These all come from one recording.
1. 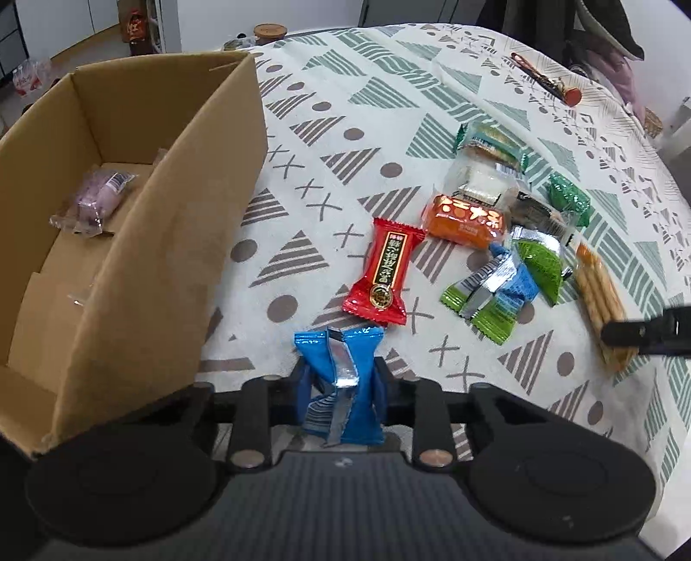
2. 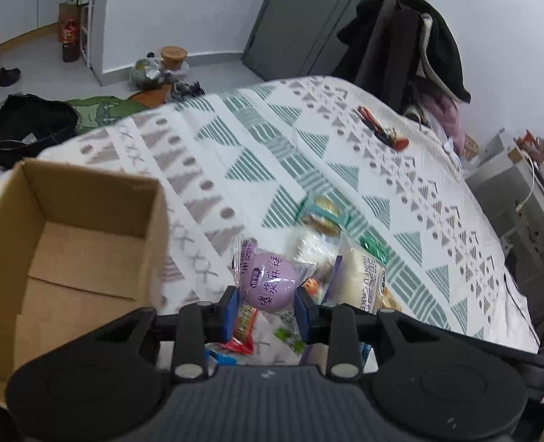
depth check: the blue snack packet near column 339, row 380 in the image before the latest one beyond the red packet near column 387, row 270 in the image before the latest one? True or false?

false

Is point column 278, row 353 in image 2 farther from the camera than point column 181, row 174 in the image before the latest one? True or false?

true

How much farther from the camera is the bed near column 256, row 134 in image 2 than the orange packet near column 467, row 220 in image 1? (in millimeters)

233 millimeters

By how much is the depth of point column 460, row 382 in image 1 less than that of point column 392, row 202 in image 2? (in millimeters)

288 millimeters

